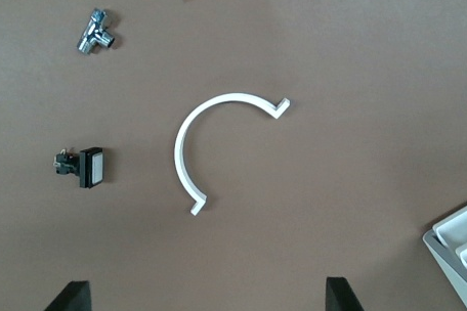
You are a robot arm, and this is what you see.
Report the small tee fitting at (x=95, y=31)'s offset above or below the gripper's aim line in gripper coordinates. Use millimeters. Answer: 168 mm up.
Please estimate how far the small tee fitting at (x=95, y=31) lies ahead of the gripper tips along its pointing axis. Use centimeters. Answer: 35.8 cm.
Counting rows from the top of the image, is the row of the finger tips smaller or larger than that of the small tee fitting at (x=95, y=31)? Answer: Larger.
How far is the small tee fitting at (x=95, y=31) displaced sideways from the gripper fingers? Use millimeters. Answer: 170 mm to the left.
